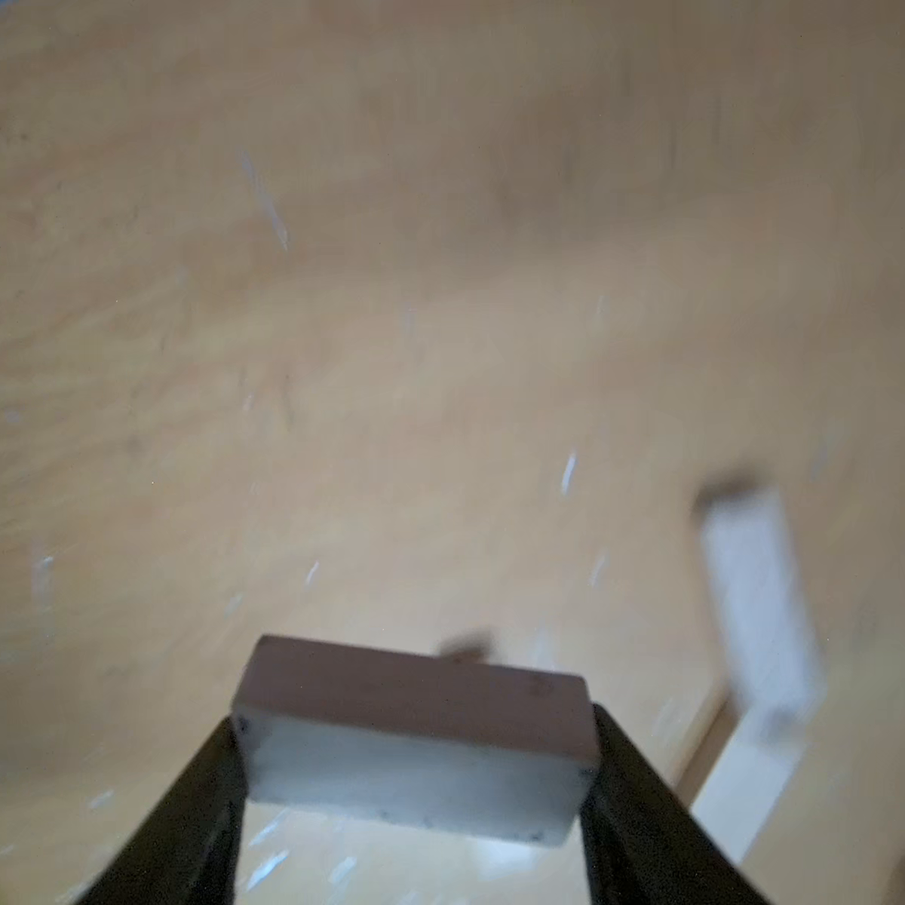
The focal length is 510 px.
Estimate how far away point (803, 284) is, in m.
0.228
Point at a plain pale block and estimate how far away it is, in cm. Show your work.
Pixel: (390, 737)
Opposite edges: (234, 717), (597, 765)
Apparent size = √((597 − 234)² + (765 − 717)²) = 366 px
Real size ≈ 5.9 cm
Distance from the camera = focal length × real size ÷ apparent size = 510 × 5.9 ÷ 366 = 8.2 cm
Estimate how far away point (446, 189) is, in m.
0.248
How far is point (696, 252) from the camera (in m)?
0.234
